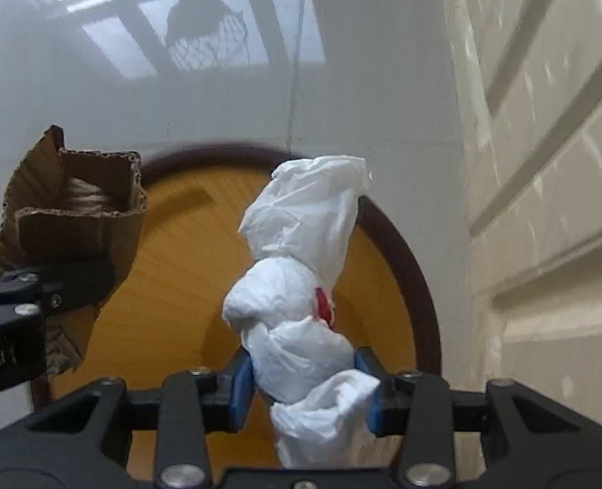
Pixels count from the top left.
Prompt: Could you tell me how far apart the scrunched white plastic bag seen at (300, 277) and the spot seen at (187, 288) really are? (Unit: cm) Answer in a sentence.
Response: The straight-line distance between the scrunched white plastic bag seen at (300, 277) and the spot seen at (187, 288) is 28.2 cm.

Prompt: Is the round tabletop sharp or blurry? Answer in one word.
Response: Blurry

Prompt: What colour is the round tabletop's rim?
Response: Dark brown

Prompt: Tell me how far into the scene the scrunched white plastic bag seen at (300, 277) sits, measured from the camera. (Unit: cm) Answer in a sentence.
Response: From the lens, the scrunched white plastic bag seen at (300, 277) is about 13.7 cm away.

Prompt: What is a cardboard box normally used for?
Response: Storing or packing things

